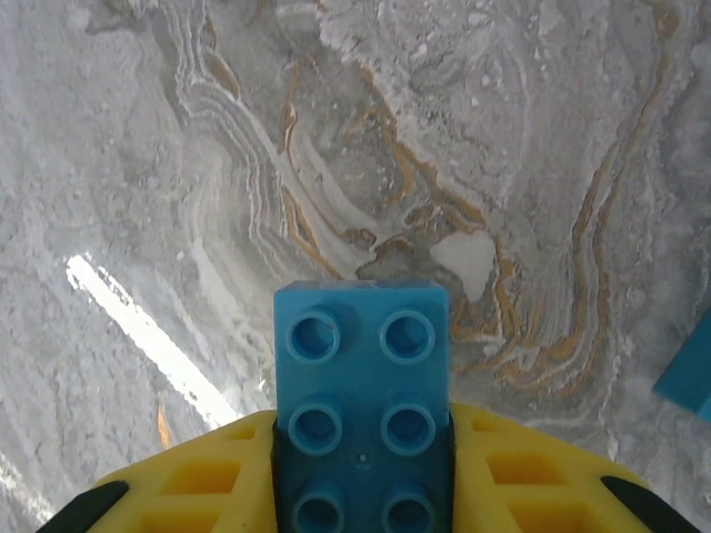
### What is the depth value of the light blue lego brick seen at (362,365)?
Approximately 3.0 in.

### please estimate depth for the point at (620,460)
Approximately 5.5 in.

### At what distance from the camera does the point at (201,314) appear?
Approximately 5.4 in.

### Next, the distance between the light blue lego brick seen at (362,365) and the point at (694,450).
Approximately 5.1 in.

### How far from the camera would you say the point at (694,450) is?
Approximately 5.4 in.

